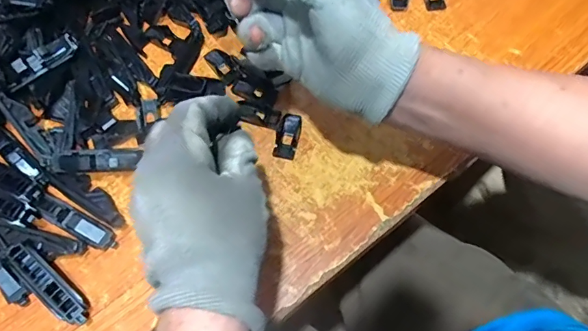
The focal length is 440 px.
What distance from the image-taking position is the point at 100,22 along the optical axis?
0.43 m

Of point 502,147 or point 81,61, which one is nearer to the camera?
point 502,147

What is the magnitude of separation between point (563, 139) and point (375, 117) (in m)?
0.11

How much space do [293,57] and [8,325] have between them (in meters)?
0.29

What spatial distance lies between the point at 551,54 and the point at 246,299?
0.36m

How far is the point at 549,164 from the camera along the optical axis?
0.28m

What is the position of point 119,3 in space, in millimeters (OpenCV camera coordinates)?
(-171, -158, 427)

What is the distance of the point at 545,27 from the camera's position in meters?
0.42

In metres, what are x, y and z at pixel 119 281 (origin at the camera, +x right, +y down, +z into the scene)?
(-0.135, 0.089, 0.338)

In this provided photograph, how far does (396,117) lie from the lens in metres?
0.29

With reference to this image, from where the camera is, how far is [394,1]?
435 millimetres

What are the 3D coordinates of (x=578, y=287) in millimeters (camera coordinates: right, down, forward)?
(307, 132, 473)

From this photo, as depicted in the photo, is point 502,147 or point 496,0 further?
point 496,0

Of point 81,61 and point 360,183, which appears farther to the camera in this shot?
point 81,61

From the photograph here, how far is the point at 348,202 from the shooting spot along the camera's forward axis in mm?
355

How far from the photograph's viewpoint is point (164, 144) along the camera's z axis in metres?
0.25

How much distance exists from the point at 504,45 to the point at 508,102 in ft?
0.58

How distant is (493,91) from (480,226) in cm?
37.1

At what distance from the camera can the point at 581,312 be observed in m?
0.48

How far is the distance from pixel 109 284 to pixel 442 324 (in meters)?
0.30

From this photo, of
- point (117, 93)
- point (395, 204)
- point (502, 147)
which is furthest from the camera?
point (117, 93)

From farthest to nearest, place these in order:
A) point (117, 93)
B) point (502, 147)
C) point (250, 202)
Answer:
point (117, 93)
point (502, 147)
point (250, 202)

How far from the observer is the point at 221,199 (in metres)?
0.24
